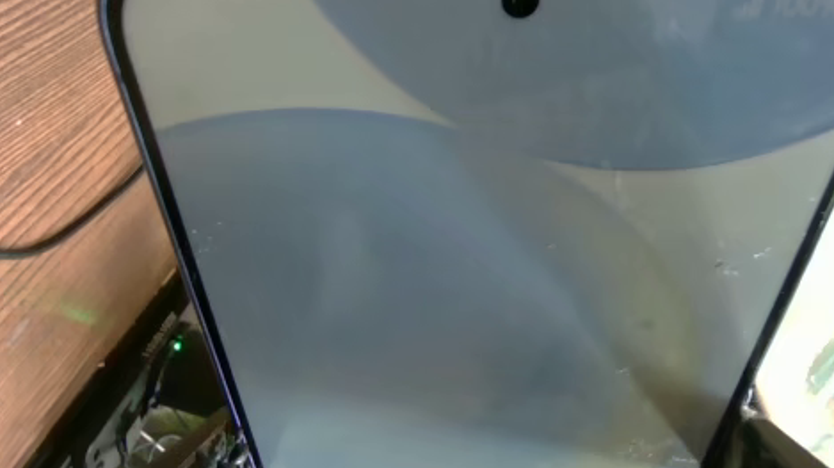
**Question:** How far does the phone sit from the gripper fingertips?
1. 56 mm
2. 109 mm
**Answer:** 1

